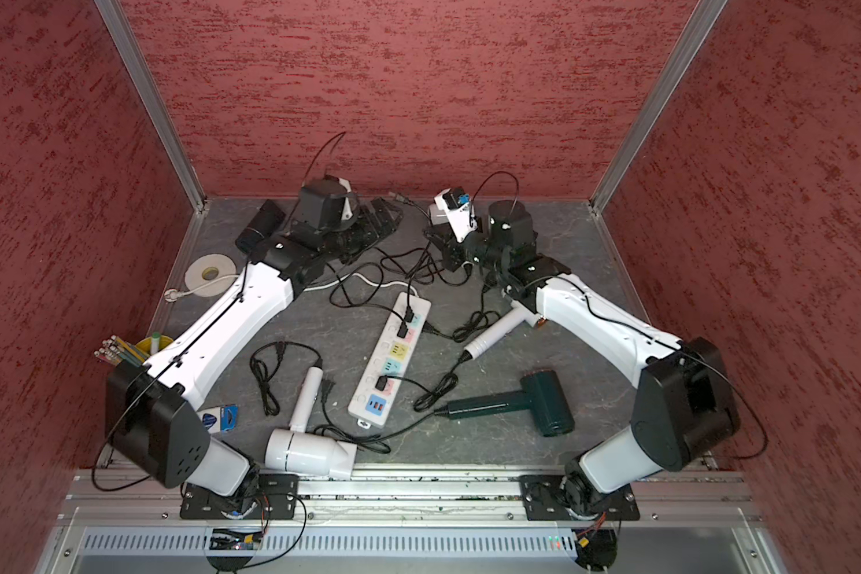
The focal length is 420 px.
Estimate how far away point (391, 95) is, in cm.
99.8
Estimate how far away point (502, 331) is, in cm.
94.1
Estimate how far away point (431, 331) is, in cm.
95.1
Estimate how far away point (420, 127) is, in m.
1.06
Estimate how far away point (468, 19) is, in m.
0.86
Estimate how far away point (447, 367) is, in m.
0.92
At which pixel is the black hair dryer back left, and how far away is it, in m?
(253, 238), 1.074 m
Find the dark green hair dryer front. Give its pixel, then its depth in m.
(541, 390), 0.835 m
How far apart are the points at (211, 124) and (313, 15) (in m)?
0.40
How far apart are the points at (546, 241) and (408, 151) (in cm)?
44.8
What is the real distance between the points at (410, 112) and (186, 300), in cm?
71.4
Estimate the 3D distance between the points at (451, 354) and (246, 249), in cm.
57.1
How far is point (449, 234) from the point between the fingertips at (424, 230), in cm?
9.0
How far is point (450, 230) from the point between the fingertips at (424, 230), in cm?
9.9
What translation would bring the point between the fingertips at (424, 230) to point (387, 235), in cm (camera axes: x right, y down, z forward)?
-7.7, 1.1, -14.6
